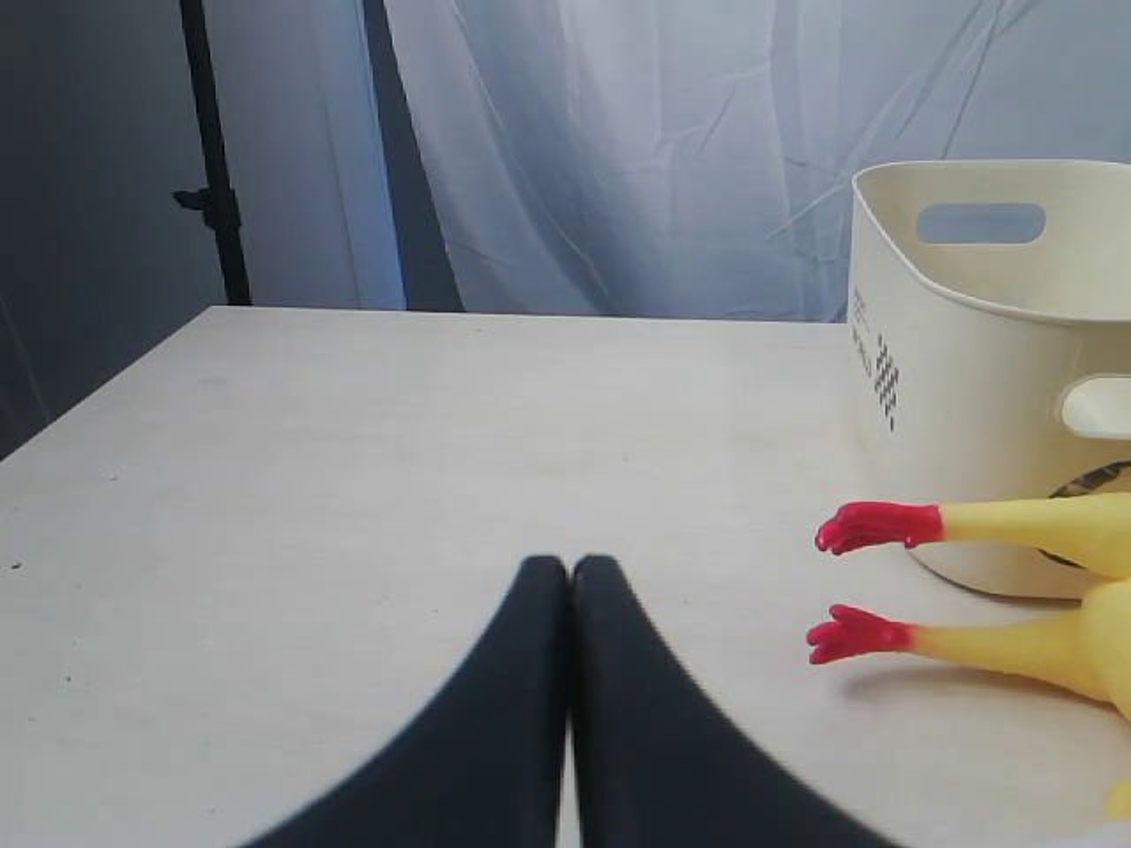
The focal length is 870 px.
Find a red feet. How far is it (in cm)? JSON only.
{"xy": [873, 525], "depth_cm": 32.5}
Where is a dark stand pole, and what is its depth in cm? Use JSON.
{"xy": [212, 159], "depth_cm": 78.9}
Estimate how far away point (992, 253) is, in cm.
54.5
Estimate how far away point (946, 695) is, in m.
0.353
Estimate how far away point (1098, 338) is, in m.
0.323
